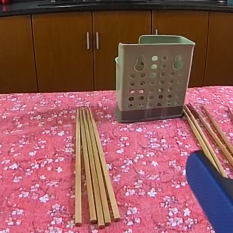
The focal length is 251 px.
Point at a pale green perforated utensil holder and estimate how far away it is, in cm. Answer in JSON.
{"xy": [152, 80], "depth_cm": 41.0}
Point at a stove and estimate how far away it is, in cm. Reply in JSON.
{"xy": [91, 0], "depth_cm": 159.6}
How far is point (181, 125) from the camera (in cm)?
41.4
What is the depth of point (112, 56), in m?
1.584
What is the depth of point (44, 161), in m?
0.339
